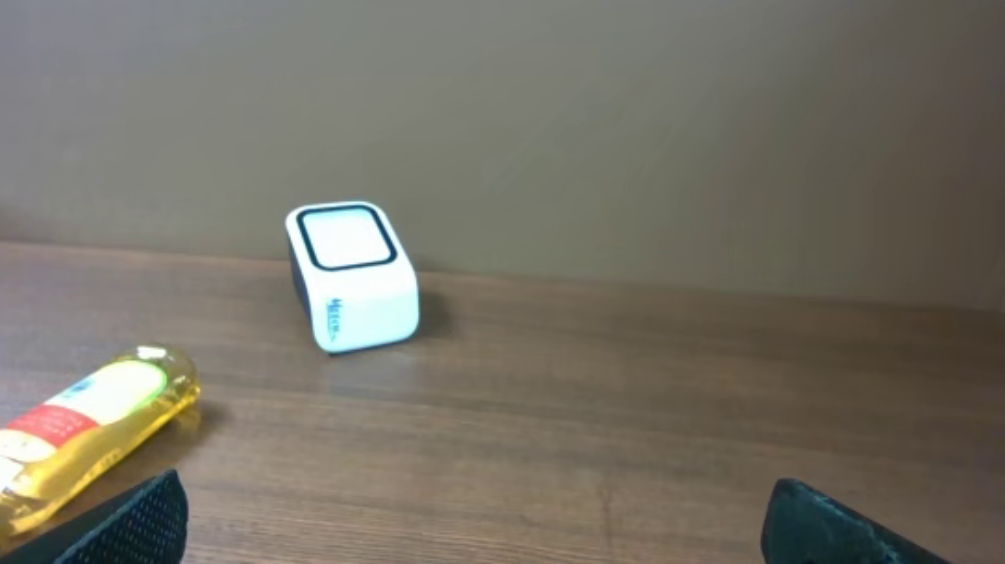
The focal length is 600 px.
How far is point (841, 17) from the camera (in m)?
0.497
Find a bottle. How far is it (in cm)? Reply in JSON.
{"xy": [23, 472], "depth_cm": 29.9}
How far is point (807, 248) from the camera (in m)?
0.591
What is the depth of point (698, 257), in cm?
60.6
